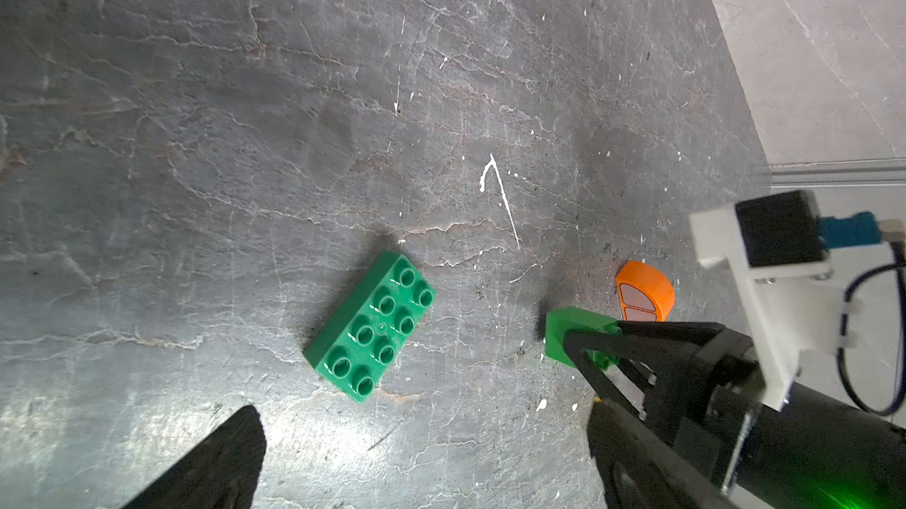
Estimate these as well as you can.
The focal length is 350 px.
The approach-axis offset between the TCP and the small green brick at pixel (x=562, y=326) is 13.4 cm.
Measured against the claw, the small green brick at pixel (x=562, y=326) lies right.
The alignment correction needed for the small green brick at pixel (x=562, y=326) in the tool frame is 9.7 cm right and 8.3 cm down.
